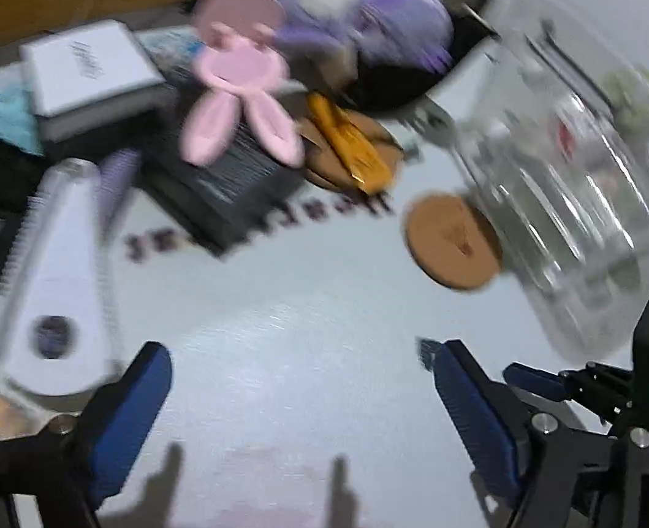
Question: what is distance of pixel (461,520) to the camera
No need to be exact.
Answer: About 20 cm.

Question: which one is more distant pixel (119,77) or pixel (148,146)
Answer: It's pixel (148,146).

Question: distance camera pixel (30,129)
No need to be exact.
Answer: Roughly 22 cm.

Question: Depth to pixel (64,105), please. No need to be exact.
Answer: Close to 18 cm.

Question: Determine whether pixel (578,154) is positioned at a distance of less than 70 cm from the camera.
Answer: yes

